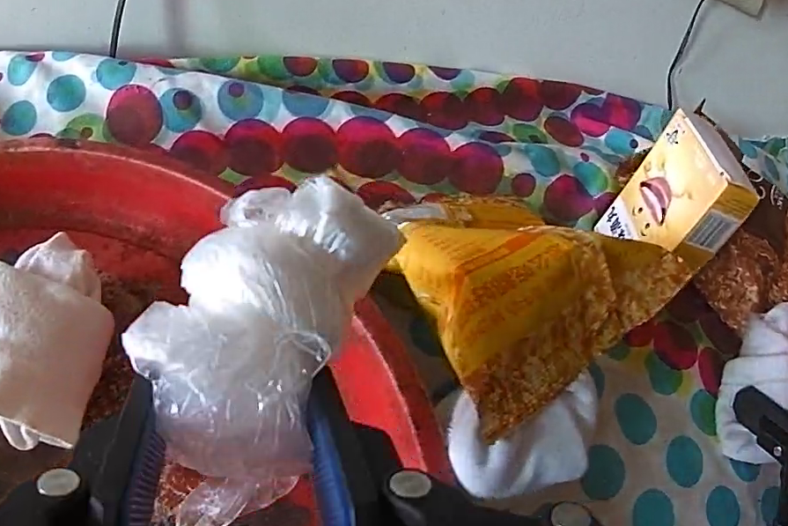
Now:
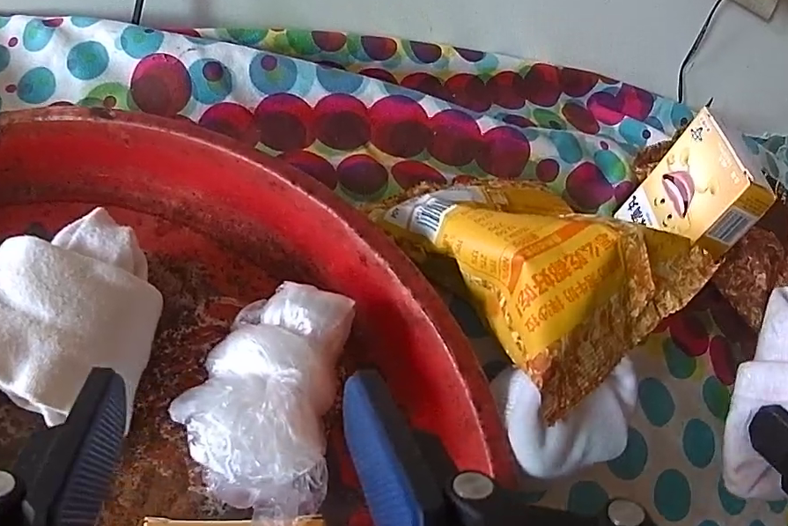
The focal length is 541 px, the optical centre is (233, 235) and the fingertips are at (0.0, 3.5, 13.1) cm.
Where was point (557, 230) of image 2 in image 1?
[505, 242]
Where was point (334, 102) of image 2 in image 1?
[301, 126]
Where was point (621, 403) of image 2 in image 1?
[577, 421]
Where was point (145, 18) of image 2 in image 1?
[122, 51]
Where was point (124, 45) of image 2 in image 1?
[100, 77]
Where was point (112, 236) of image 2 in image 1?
[66, 258]
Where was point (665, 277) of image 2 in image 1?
[630, 288]
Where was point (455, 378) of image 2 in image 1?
[394, 395]
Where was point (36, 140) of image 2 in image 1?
[10, 170]
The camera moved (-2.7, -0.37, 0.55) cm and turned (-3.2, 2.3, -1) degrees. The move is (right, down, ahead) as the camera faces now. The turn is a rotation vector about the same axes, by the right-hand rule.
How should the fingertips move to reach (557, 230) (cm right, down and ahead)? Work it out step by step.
In image 1: (505, 242)
Lens distortion: too large to triangulate
Estimated depth ≈ 16.0 cm
Right of the camera ≈ 11.0 cm
Down from the camera ≈ -0.2 cm
From the fingertips = (right, down, depth) − fingertips = (11.0, -0.2, 16.0) − (0.0, 3.5, 13.1) = (11.0, -3.7, 2.9) cm
Between the fingers? no
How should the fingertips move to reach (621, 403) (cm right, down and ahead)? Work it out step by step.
In image 1: (577, 421)
Lens distortion: too large to triangulate
Estimated depth ≈ 13.9 cm
Right of the camera ≈ 12.8 cm
Down from the camera ≈ 5.6 cm
From the fingertips = (right, down, depth) − fingertips = (12.8, 5.6, 13.9) − (0.0, 3.5, 13.1) = (12.8, 2.1, 0.8) cm
Between the fingers? no
